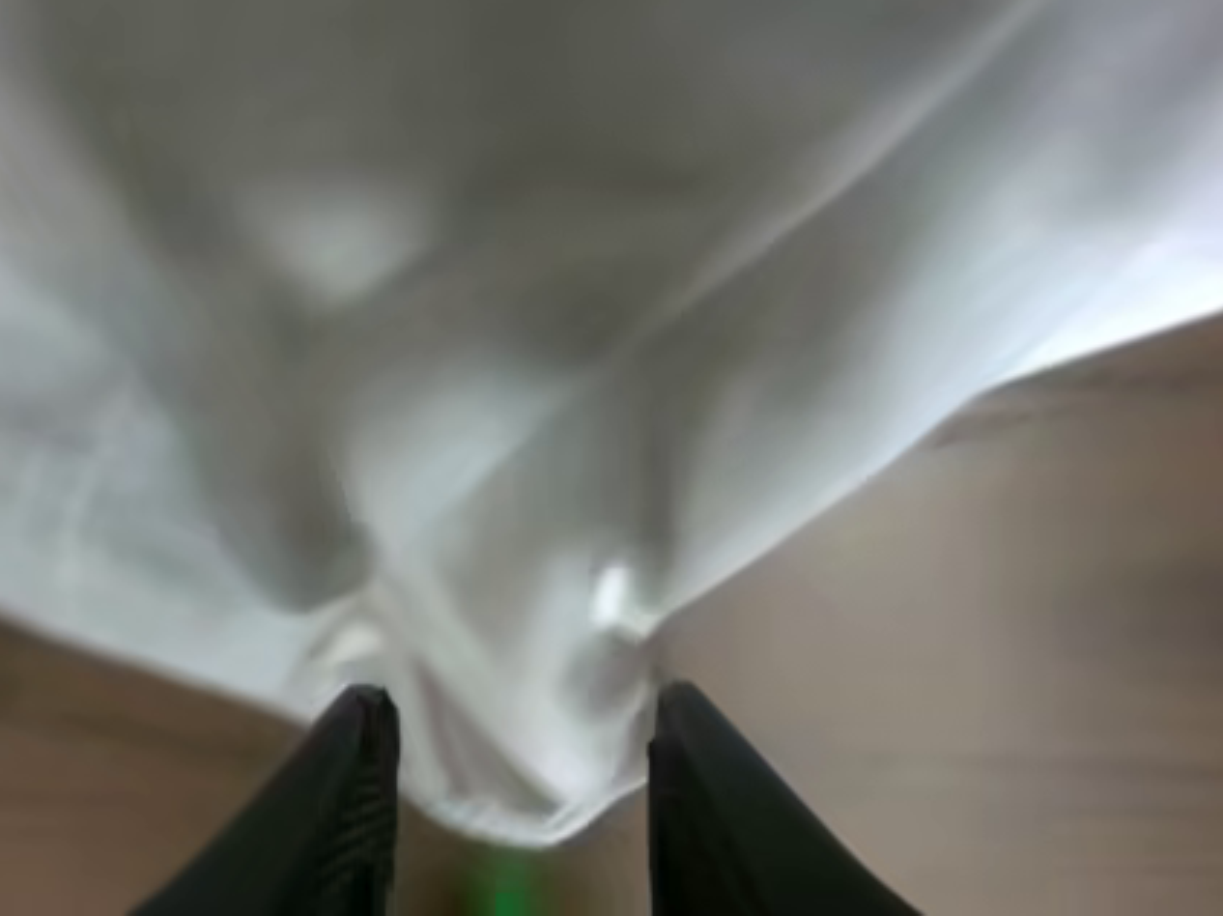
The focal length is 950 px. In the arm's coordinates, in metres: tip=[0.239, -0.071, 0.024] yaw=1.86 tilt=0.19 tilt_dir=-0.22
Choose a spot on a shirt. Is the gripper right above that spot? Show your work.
Shirt: at (439, 305)
Spot straight below the gripper: (523, 496)
Offset right in the image ≈ -0.010 m
Offset up in the image ≈ 0.027 m
Image right, in the arm's axes = (cos(yaw), sin(yaw)) = (cos(1.86), sin(1.86)) = (-0.285, 0.958)
Image up, in the arm's axes = (-sin(yaw), cos(yaw)) = (-0.958, -0.285)
Move = offset right * image right + offset up * image up = -0.010 * (-0.285, 0.958) + 0.027 * (-0.958, -0.285) = (-0.023, -0.017) m
Target = tip + move = (0.239, -0.071) + (-0.023, -0.017) = (0.216, -0.088) m
Length of the move = sqrt((-0.023)^2 + (-0.017)^2) = 0.029 m
Lined up (within 0.02 m)? 0.029 >= 0.02, so no
